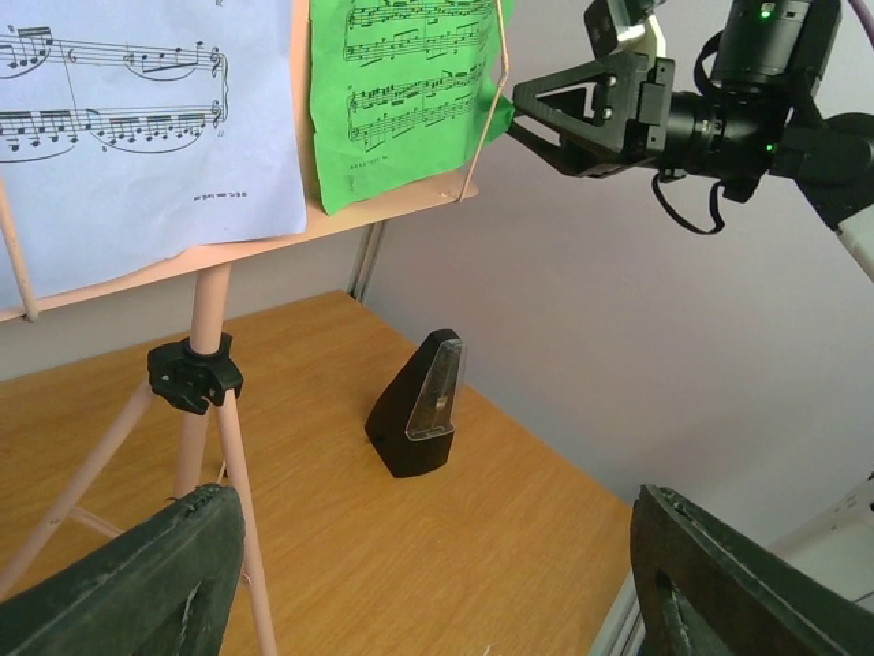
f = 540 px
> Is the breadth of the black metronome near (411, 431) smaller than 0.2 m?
yep
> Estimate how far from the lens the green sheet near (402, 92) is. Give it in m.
0.298 m
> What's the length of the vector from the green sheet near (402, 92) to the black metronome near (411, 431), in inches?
19.1 in
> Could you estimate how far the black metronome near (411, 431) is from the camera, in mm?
700 mm
